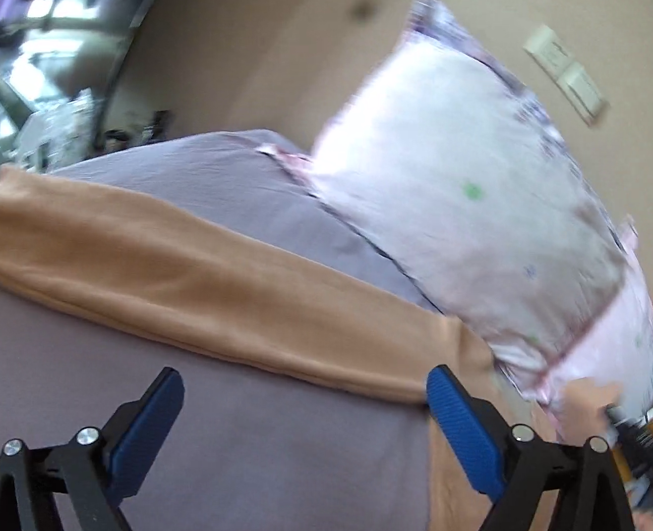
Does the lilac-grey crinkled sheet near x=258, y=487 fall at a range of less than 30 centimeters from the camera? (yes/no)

yes

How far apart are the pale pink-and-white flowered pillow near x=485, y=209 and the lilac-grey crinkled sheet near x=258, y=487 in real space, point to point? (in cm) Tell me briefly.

approx 32 centimeters

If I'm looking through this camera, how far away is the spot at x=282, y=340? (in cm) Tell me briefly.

Estimated at 19 centimeters.

